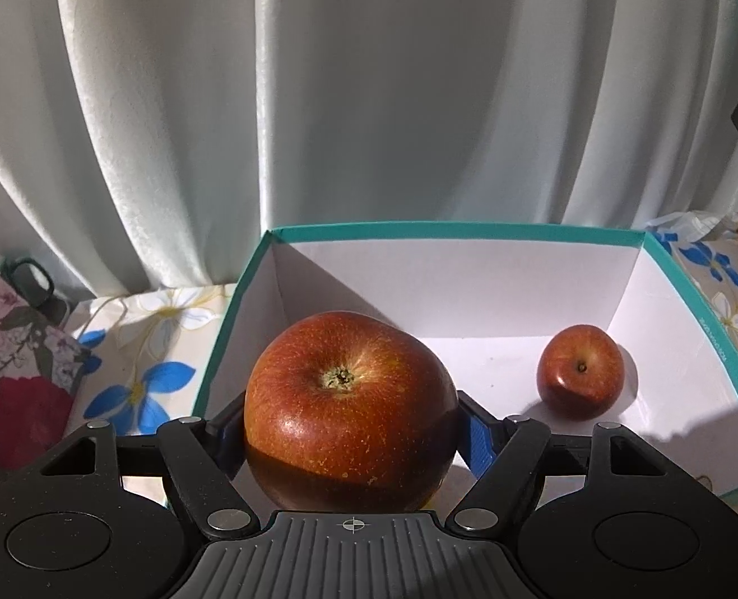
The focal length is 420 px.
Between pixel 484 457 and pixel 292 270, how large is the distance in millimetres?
223

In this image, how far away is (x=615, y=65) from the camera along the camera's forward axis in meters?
0.326

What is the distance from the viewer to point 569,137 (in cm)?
38.3

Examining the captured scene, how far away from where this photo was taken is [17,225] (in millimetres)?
326

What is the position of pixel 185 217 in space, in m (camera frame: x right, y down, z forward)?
(-0.160, -0.072, 0.338)

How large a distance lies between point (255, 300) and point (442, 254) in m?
0.129

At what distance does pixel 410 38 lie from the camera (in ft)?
0.960

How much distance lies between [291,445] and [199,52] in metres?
0.295

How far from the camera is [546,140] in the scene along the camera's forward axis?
381mm

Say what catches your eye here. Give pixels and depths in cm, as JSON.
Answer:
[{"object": "smaller red apple", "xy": [579, 370], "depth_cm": 25.2}, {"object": "large red apple", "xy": [348, 412], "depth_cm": 10.0}, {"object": "teal box", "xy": [463, 232], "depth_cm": 27.6}]

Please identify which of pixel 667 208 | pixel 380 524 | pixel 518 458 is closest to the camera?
pixel 380 524

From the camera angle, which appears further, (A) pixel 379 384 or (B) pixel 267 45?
(B) pixel 267 45

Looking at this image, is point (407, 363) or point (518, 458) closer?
point (518, 458)

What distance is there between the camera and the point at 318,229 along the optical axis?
0.277 m

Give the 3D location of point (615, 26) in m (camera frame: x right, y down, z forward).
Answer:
(0.250, -0.271, 0.298)

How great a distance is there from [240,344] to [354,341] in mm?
134

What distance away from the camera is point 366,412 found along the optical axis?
100 millimetres

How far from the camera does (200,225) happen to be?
0.353 metres
